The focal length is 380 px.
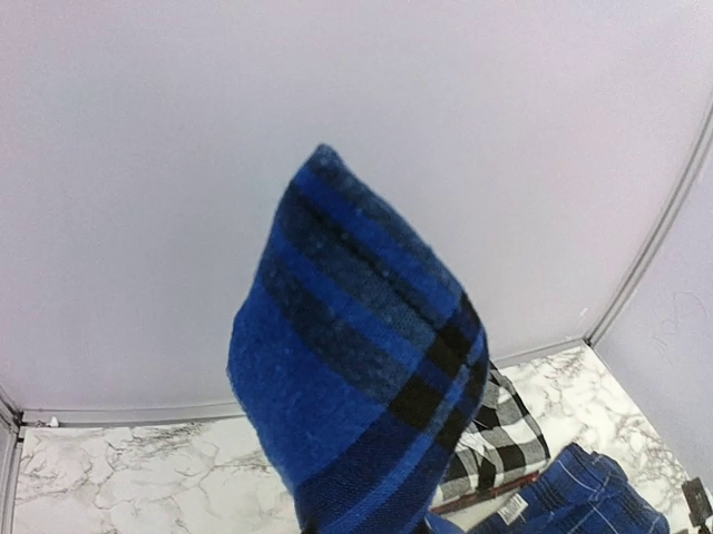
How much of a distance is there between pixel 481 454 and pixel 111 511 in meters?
0.470

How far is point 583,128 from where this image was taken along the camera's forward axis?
16.16 inches

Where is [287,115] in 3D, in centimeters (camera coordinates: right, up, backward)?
(-6.6, 14.0, -30.6)

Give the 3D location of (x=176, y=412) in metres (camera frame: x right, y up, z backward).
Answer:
(-0.275, -0.203, -0.482)

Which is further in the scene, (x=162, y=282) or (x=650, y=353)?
(x=650, y=353)

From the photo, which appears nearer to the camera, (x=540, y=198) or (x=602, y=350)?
(x=540, y=198)

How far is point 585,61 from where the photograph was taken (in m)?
0.349

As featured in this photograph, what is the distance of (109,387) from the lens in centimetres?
42.8

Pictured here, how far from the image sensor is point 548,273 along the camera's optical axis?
57.3 centimetres

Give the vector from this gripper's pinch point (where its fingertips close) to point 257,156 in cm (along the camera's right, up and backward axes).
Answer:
(-9.6, 16.0, -22.7)

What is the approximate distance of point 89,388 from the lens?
1.371 ft

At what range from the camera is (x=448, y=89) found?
33.3 cm

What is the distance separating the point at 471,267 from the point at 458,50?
11.24 inches

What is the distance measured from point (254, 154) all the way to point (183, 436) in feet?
1.291

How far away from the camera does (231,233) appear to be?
358 millimetres

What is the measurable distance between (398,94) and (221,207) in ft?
0.652

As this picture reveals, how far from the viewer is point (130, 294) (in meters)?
0.359

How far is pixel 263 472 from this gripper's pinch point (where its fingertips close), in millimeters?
427

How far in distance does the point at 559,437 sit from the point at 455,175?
483 millimetres

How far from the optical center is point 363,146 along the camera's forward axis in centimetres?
34.7

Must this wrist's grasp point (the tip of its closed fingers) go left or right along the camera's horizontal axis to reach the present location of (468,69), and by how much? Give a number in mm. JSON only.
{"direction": "right", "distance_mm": 103}

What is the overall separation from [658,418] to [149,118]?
3.273 ft

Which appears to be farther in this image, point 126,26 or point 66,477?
point 66,477

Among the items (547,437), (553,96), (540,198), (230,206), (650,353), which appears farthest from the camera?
(650,353)

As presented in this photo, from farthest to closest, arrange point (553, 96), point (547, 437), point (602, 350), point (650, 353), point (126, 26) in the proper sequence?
1. point (602, 350)
2. point (650, 353)
3. point (547, 437)
4. point (553, 96)
5. point (126, 26)

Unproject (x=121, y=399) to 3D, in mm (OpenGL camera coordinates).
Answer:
(-350, -182, -448)

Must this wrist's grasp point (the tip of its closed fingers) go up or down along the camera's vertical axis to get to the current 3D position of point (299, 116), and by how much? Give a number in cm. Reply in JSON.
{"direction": "up", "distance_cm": 19.3}
